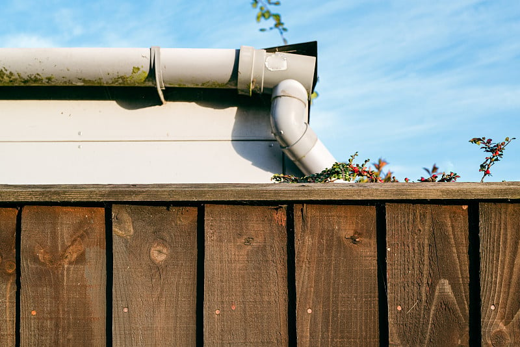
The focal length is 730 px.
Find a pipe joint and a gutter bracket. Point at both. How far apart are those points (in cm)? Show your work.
Pipe joint: pixel (297, 128), depth ≈ 137.7 cm
Gutter bracket: pixel (157, 71), depth ≈ 137.1 cm
Gap in the image plane ≈ 28.2 cm
Depth gap = 137.7 - 137.1 = 0.6 cm
Straight-line distance = √(gap in the image plane² + depth gap²) = √(28.2² + 0.6²) = 28.2 cm
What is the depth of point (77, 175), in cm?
140.3
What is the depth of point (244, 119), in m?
1.430
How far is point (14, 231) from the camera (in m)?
0.860
